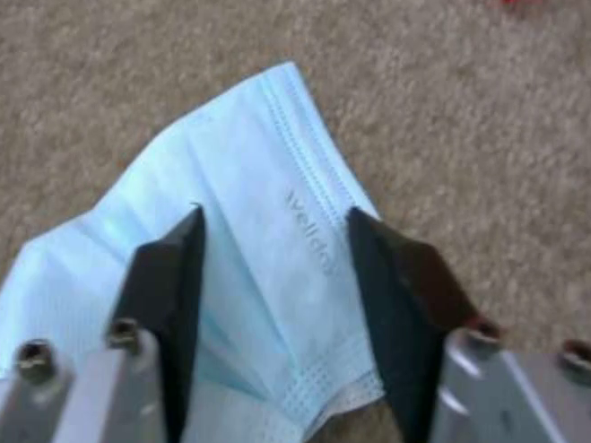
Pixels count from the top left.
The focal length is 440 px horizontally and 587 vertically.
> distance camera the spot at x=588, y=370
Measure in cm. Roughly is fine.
8
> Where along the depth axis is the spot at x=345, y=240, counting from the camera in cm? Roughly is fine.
14
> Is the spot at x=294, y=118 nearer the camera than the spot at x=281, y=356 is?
Nope.
